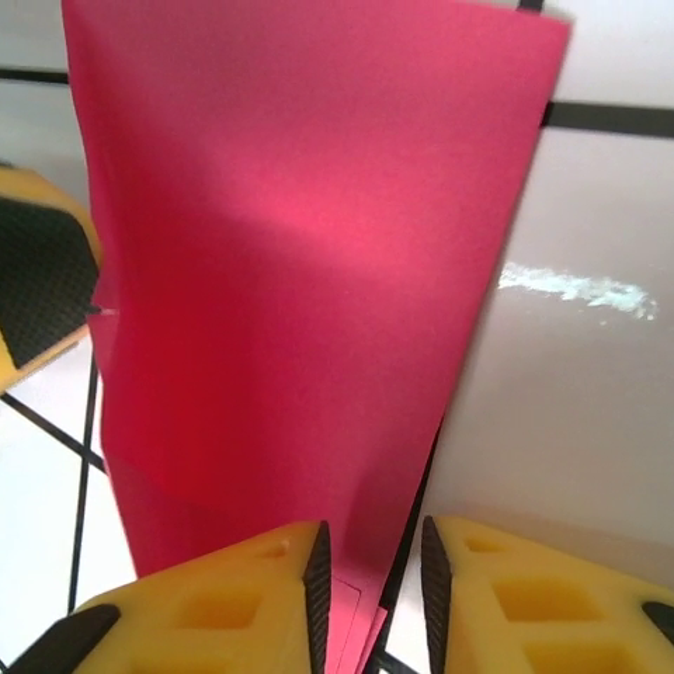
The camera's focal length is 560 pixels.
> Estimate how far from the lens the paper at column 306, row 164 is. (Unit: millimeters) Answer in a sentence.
The paper at column 306, row 164 sits about 102 millimeters away.
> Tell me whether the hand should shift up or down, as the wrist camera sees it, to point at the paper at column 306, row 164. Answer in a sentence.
Shift up.
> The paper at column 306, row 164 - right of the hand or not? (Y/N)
N
